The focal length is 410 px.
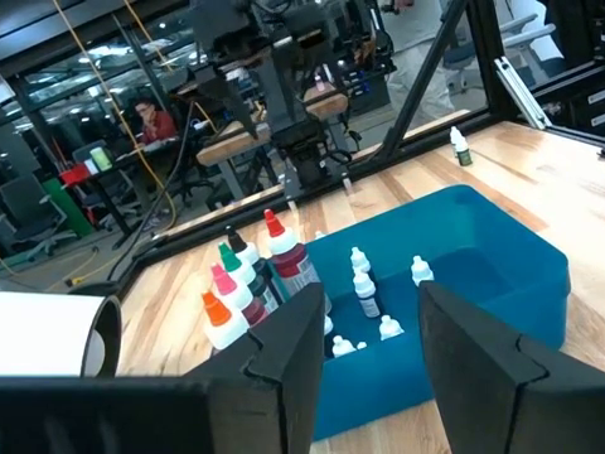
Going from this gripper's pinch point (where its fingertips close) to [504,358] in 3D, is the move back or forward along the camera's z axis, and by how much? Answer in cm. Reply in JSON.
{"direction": "back", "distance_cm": 4.6}

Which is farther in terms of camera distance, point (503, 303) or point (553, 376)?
point (503, 303)

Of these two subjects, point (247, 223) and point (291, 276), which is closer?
point (291, 276)

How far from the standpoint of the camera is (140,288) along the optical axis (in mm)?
693

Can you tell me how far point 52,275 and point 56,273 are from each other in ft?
0.110

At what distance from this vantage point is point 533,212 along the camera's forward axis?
1.381 ft

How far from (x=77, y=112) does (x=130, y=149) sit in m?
0.491

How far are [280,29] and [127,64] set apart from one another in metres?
3.474

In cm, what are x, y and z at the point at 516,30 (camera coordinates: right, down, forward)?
(113.9, -104.6, 208.0)

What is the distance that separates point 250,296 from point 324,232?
0.908ft

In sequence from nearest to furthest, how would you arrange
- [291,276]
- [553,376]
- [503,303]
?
[553,376]
[503,303]
[291,276]

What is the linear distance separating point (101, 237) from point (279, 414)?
13.353 feet

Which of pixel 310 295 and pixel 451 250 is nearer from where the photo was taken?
pixel 310 295

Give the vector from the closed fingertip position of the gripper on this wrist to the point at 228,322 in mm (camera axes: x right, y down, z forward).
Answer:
(-77, 55, 219)

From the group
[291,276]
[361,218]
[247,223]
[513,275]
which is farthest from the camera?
[247,223]

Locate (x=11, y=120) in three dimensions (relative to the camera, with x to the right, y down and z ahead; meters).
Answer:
(-2.359, -0.867, 3.520)

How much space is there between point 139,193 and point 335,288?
137.92 inches

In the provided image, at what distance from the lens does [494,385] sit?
6.2cm

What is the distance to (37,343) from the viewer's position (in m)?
0.318

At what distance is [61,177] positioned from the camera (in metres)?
3.575

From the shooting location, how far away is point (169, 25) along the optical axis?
3330mm

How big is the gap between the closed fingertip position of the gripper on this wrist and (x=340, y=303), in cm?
32.2

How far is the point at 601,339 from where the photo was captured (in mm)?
259

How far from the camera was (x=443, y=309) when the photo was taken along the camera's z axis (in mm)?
84

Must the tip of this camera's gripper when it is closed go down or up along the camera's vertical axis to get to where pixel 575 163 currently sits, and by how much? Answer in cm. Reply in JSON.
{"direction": "up", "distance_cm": 9.9}

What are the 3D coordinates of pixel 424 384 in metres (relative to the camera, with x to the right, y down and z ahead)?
(0.083, 0.107, 0.270)

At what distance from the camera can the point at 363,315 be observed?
392 mm
